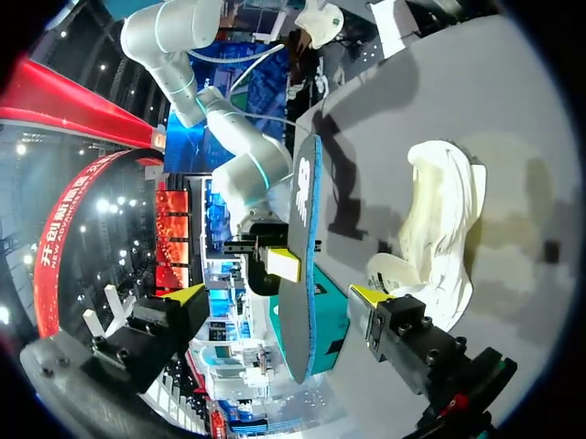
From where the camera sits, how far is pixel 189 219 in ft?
20.33

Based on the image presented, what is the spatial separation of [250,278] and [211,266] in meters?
6.58

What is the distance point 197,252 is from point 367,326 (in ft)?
23.43

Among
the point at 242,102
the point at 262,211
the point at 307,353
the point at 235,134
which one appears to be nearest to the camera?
the point at 307,353

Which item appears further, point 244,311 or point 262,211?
point 244,311

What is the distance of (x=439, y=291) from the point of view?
0.527 ft

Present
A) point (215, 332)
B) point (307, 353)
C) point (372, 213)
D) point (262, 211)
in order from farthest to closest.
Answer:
1. point (215, 332)
2. point (372, 213)
3. point (262, 211)
4. point (307, 353)

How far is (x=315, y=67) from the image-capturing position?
2.21 meters

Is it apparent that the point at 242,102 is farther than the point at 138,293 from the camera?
No

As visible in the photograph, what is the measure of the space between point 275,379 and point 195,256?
4.83 metres

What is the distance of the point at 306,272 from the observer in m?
0.15

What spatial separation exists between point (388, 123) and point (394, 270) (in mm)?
312

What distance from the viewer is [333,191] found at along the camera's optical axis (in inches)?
22.66

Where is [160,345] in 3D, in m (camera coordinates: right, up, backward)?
(-0.046, -0.047, -0.049)

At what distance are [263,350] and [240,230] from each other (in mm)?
5251

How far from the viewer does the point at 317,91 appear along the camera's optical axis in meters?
2.23

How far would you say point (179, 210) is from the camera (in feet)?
19.84

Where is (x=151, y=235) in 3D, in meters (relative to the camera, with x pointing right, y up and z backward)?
(-4.833, -0.604, -5.736)

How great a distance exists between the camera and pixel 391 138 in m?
0.33

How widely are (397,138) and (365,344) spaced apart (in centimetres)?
47.3

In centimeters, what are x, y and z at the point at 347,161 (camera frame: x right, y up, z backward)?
(16.7, 15.7, -49.6)

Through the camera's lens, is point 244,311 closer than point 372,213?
No

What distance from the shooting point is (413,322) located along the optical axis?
0.06 meters
